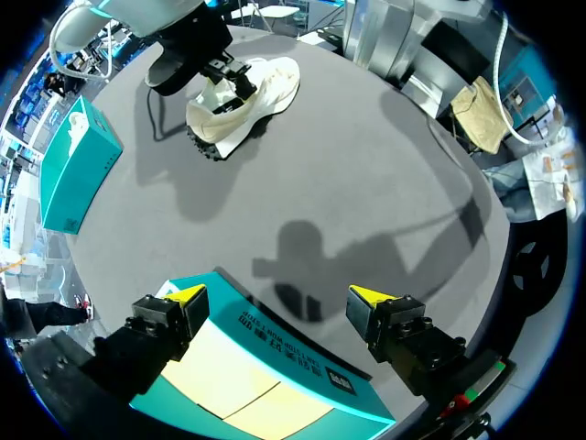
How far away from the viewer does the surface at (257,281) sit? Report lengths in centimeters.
29.9 centimeters.
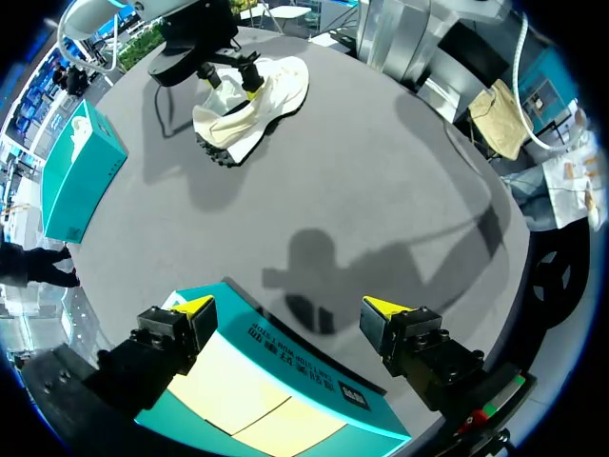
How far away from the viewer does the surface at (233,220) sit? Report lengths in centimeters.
31.9 centimeters.
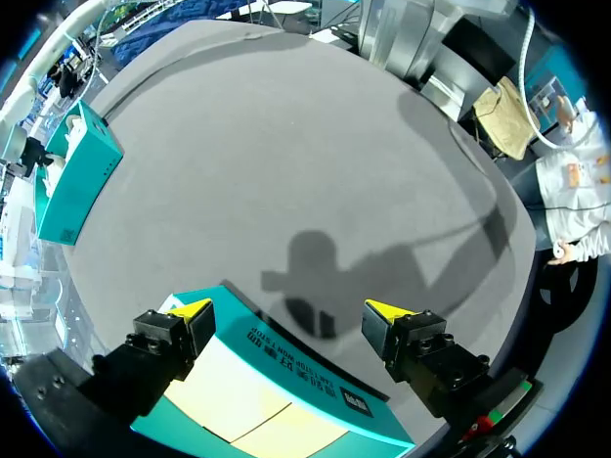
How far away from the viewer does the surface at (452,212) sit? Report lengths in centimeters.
33.0 centimeters.
